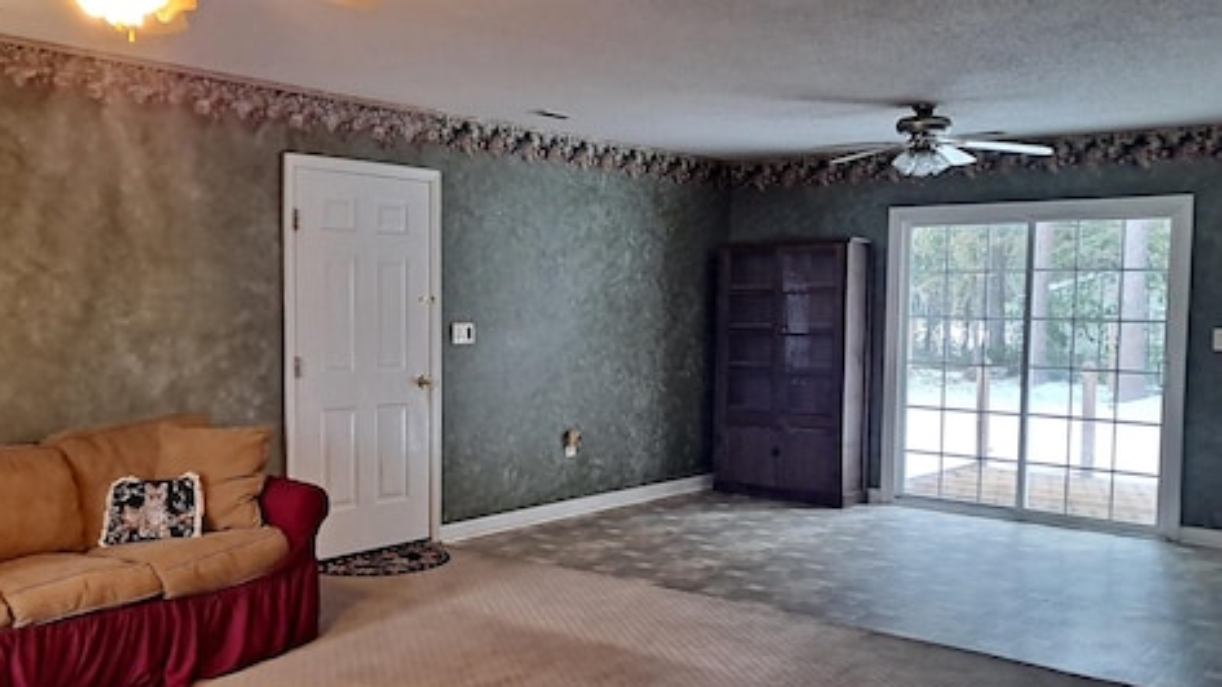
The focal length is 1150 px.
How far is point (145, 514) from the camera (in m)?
4.36
